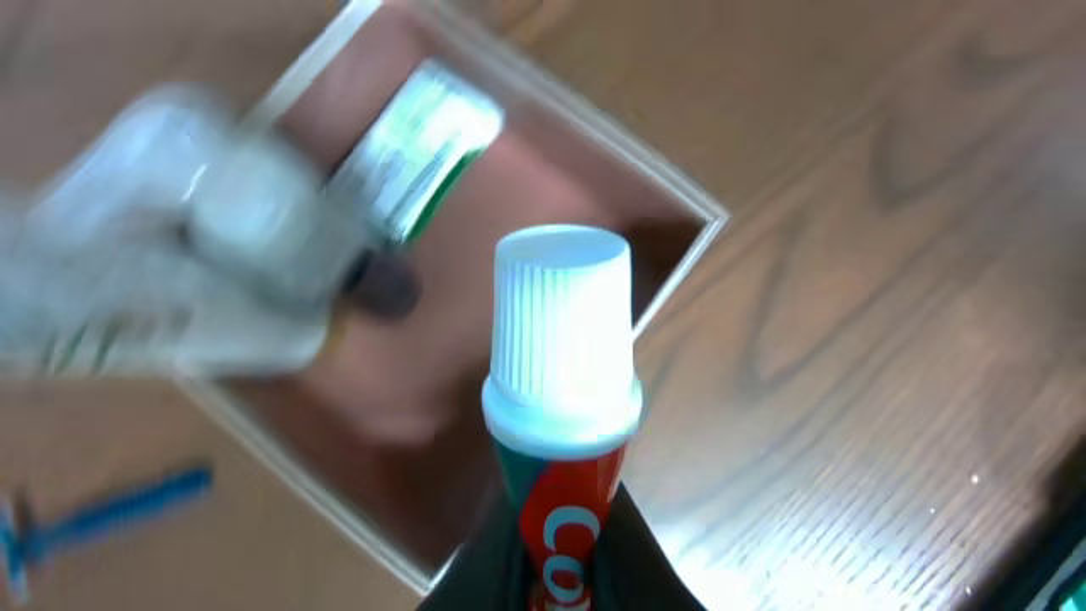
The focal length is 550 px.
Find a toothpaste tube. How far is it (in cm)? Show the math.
Position in the image: (564, 387)
Edges: (486, 418), (638, 418)
Apparent span = 638 - 486 = 152 px
Real span ≈ 2.0 cm
Depth = focal length × real span / apparent span = 550 × 2.0 / 152 = 7.2 cm
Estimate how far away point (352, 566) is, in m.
0.303
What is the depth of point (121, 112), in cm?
34.4
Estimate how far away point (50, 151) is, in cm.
34.2
